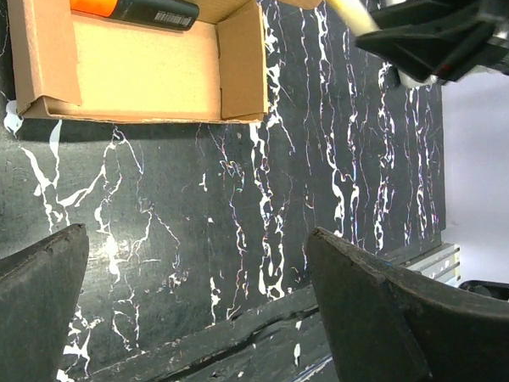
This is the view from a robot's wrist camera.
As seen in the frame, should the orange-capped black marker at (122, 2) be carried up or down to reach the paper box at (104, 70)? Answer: Down.
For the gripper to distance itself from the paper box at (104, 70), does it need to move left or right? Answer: Right.
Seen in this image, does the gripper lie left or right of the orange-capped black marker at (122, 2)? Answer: Right.
